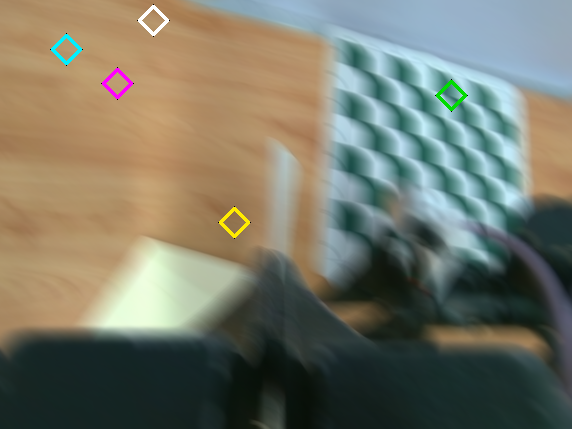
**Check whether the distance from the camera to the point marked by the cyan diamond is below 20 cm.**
No

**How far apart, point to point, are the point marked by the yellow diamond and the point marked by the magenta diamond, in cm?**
Around 19.4 cm

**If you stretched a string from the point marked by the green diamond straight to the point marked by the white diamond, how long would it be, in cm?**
Around 42.0 cm

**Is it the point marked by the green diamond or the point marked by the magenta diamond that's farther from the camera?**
The point marked by the green diamond

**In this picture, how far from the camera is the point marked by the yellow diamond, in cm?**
Around 42.6 cm

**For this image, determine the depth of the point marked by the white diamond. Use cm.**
Around 43.5 cm

